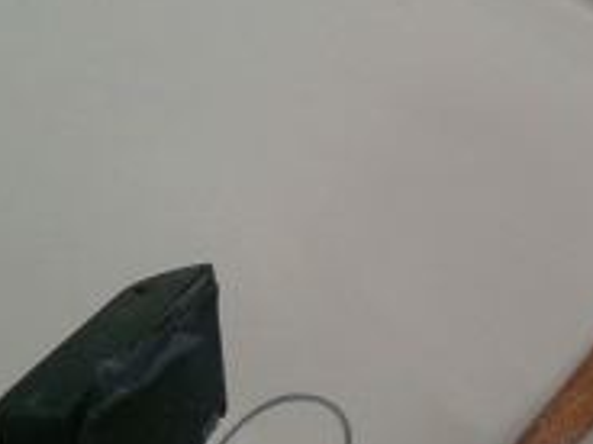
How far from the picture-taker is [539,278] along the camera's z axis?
17.3 cm

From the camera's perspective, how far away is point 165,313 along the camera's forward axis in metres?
0.086

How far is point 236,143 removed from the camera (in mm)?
215

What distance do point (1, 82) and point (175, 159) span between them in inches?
2.70

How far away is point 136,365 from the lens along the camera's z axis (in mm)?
77

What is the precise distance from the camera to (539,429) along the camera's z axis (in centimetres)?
14.3

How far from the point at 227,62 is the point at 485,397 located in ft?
0.443

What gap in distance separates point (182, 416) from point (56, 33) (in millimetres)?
199

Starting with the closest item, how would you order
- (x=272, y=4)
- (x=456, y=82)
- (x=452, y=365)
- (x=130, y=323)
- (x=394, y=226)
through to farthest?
(x=130, y=323) < (x=452, y=365) < (x=394, y=226) < (x=456, y=82) < (x=272, y=4)

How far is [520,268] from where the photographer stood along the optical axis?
6.92 inches

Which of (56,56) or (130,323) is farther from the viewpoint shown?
(56,56)

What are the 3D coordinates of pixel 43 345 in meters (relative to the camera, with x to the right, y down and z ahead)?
(-0.061, 0.031, 0.187)

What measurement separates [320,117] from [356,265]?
53 millimetres

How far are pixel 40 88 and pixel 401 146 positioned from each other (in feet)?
0.379

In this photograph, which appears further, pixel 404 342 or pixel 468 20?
pixel 468 20

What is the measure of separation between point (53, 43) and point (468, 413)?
0.596ft

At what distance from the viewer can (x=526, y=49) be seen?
8.57 inches

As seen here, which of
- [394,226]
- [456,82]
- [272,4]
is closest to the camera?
[394,226]

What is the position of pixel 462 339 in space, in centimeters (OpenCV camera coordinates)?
(4.1, 2.9, 16.8)

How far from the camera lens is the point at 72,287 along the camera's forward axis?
0.642 feet

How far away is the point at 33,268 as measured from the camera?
0.661 ft

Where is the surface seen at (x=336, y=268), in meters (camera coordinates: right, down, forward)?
(0.011, 0.012, 0.185)
